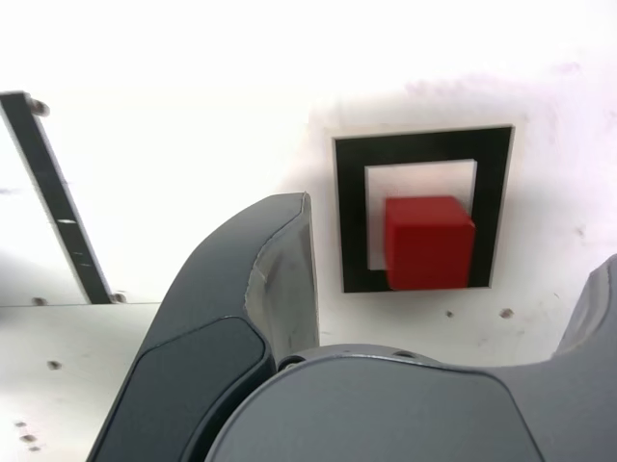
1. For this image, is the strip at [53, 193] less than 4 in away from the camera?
No
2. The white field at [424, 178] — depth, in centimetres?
21.8 cm
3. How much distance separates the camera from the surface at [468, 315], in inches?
10.3 in
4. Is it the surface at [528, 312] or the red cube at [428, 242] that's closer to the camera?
The red cube at [428, 242]
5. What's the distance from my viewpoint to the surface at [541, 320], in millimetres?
258 mm
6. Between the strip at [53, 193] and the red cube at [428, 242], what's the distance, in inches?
9.1 in
